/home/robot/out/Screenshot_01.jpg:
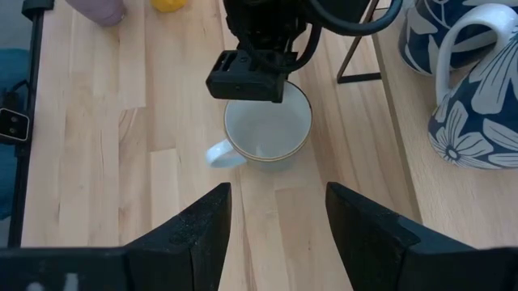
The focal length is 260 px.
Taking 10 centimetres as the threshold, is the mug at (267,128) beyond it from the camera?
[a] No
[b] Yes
b
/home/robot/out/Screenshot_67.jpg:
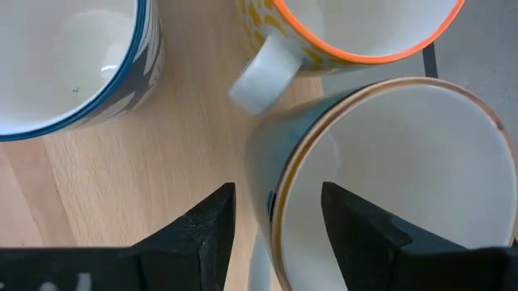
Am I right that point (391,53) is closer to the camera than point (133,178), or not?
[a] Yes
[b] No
a
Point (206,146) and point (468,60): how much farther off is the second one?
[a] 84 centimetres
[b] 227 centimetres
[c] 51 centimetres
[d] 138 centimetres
a
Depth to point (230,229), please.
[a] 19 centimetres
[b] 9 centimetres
b
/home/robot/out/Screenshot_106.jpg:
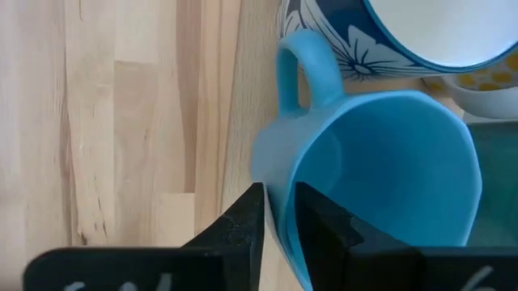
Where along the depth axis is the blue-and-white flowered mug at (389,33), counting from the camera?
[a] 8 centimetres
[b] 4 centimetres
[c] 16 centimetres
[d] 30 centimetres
a
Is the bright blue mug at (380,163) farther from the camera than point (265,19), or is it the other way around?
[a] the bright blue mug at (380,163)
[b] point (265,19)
b
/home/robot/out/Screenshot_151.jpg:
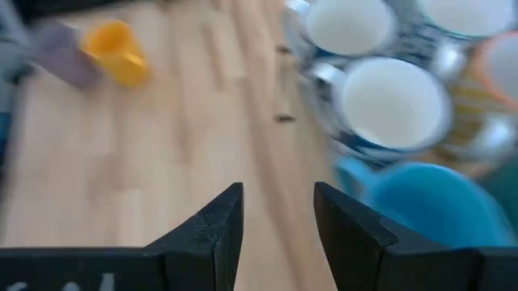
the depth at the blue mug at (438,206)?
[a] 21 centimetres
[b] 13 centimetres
a
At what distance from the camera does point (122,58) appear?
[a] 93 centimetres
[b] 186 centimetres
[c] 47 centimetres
c
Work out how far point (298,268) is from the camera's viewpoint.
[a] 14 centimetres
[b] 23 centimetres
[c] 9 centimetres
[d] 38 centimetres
d
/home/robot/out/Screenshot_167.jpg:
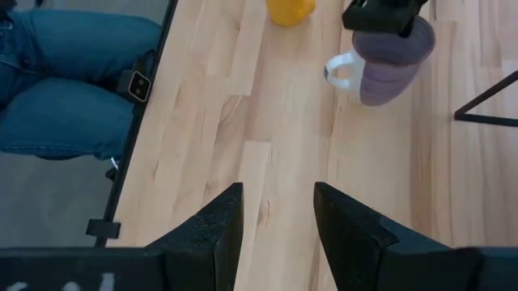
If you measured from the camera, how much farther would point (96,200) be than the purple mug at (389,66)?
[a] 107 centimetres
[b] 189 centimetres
a
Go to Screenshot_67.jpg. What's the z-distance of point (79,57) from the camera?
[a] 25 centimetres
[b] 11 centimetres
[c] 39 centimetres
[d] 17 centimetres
d
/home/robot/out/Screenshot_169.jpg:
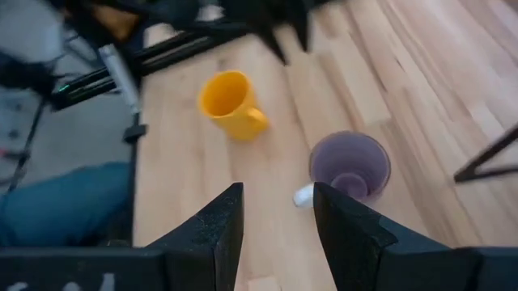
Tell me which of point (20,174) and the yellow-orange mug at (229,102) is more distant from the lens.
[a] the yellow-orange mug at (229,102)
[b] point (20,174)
b
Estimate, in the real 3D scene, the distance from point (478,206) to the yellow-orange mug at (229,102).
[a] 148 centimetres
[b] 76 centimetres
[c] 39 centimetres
c
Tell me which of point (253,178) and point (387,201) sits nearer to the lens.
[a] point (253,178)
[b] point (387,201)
b
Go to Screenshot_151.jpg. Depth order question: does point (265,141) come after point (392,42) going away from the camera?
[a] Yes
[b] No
a
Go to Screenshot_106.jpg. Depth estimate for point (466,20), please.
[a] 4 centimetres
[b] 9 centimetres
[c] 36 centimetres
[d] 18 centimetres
b
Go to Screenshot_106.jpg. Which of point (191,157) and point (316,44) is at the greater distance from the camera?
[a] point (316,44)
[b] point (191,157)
b
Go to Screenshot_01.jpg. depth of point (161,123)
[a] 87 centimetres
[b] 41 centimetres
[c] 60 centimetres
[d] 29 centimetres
b
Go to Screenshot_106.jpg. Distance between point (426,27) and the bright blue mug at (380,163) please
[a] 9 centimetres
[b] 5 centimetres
a
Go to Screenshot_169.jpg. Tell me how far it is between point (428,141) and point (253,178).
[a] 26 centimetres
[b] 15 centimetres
a
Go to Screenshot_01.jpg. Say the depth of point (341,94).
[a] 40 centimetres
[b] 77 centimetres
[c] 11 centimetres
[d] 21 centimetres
a
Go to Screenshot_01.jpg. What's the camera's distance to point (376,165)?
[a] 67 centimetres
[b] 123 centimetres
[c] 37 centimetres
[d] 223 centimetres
c
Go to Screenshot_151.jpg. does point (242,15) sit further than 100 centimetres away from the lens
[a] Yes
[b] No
b
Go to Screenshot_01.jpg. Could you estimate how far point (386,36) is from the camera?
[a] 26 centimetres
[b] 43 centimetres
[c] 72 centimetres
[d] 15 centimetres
a
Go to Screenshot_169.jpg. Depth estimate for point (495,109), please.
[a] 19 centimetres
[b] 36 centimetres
b
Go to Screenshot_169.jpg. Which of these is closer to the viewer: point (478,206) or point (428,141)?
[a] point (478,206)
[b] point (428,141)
a
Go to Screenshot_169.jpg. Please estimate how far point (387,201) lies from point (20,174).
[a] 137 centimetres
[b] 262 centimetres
b
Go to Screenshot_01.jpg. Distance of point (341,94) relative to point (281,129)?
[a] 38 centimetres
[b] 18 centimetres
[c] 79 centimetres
b
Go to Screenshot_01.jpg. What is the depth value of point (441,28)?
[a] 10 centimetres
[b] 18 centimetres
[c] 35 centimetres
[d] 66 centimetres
b
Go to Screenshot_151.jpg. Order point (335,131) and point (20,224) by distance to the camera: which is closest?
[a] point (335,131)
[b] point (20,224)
a
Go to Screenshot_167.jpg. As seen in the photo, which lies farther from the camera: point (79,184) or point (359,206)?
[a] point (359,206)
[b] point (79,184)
b
